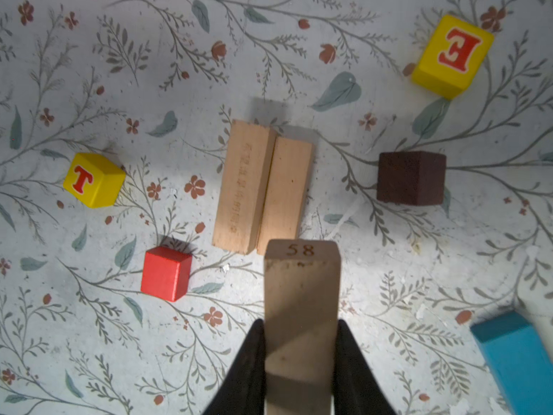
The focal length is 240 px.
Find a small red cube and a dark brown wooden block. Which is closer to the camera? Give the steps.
Small red cube: at (167, 262), depth ≈ 17.4 cm
Dark brown wooden block: at (411, 174), depth ≈ 13.8 cm
Comparison: 13.8 < 17.4
Answer: dark brown wooden block
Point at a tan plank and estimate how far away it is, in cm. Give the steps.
Location: (253, 138)
Edges: (232, 250), (254, 124)
Apparent span = √((254 - 232)² + (250 - 124)²) = 128 px
Real span ≈ 7.3 cm
Distance = focal length · real span / apparent span = 240 · 7.3 / 128 = 13.7 cm
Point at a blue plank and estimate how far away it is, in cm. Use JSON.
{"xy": [511, 346], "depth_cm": 14.0}
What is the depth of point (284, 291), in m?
0.077
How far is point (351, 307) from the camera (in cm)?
16.8
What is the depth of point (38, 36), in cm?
19.6
